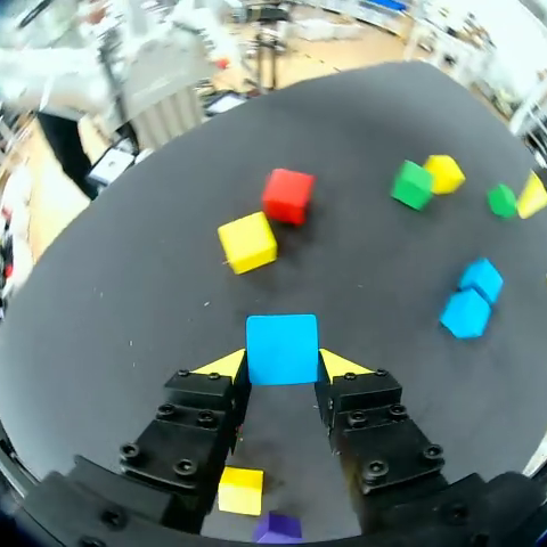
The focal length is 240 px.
Q1. If the red cube seen at <287, 193> started tipping sideways toward the green cube seen at <414, 181>, which side of the red cube seen at <287, 193>, left or right as the camera sees it, would need a brace?
a: left b: right
A1. b

Q2. By the rule that equal-sized things look smaller with distance, which of two equal-sized objects at these positions would seem smallest, the blue cube seen at <282, 342> or the yellow cube seen at <246, 238>?
a: the yellow cube b: the blue cube
A2. a

Q3. In the camera's view, should the gripper head left or right to get from the green cube seen at <414, 181> to the yellow cube seen at <246, 238>?
a: left b: right
A3. a

Q4. Using the usual image convention with the origin at the top-left corner, which has a greater row index: the yellow cube seen at <246, 238> or the blue cube seen at <282, 342>?
a: the yellow cube b: the blue cube
A4. b

